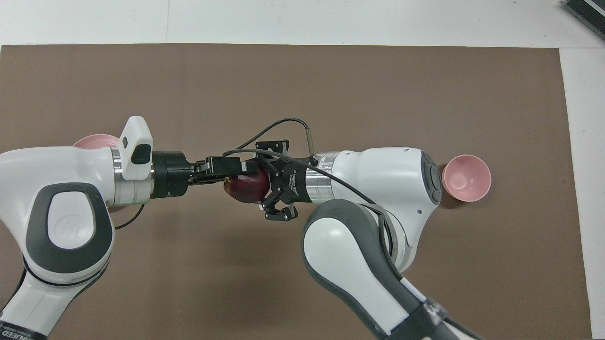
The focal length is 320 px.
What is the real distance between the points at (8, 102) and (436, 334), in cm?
116.3
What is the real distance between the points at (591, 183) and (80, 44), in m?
1.484
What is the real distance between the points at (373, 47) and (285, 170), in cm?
58.3
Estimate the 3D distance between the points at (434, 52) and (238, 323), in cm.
91.7
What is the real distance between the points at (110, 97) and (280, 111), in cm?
47.3
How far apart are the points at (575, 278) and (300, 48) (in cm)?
96.9
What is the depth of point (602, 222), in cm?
86.3
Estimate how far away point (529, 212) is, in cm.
86.7
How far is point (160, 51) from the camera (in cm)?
92.5
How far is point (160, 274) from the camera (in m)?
0.825
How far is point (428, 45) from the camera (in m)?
0.936
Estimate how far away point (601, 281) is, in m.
0.850
